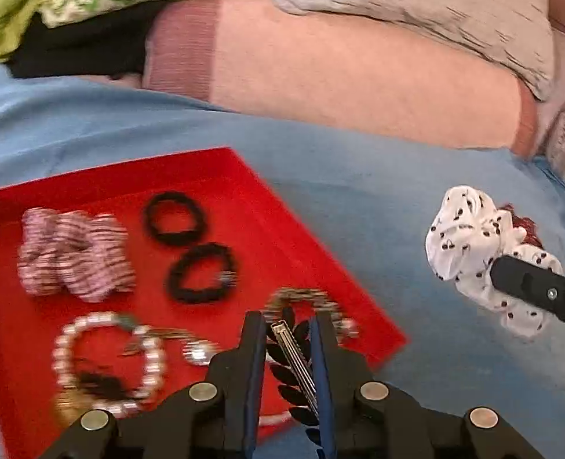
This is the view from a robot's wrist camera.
> How big is the depth gap between the shallow red tray seen at column 228, row 179 and the pink-and-white striped scrunchie seen at column 77, row 258?
[1] 3.3 in
[2] 5.8 in
2
> Please identify which of the long pink bolster pillow seen at column 350, row 75 and the silver metal bar seen at column 297, row 364 is nearest the camera.
[1] the long pink bolster pillow
[2] the silver metal bar
2
> I'd like the distance from the camera to the point at column 204, row 225.
[1] 11.2 in
[2] 6.0 in
1
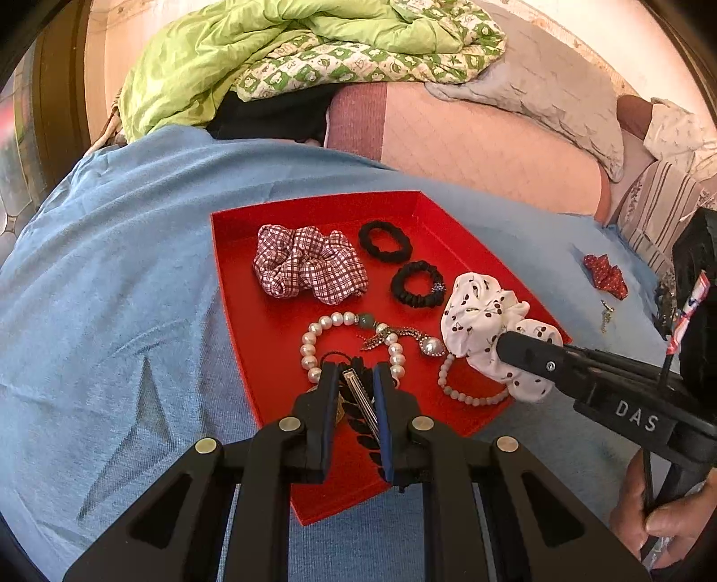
> How big is the depth gap between the point at column 422, row 353 and the metal hair clip seen at column 361, row 399?
[1] 5.2 in
[2] 3.1 in
[3] 8.8 in
2
> Please identify which of the point at column 390, row 92 and the white cherry scrunchie seen at column 484, row 318 is nearest the camera.
[1] the point at column 390, row 92
[2] the white cherry scrunchie seen at column 484, row 318
2
> I'd like the distance from the camera to the point at column 158, row 249.
[1] 12.1 in
[2] 8.4 in
2
